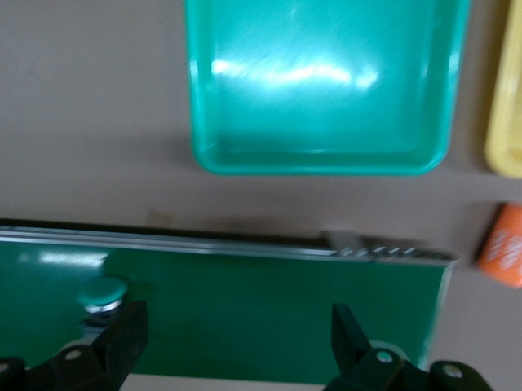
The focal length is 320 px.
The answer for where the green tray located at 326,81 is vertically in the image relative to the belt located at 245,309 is up.
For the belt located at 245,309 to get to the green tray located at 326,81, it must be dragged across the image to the right.
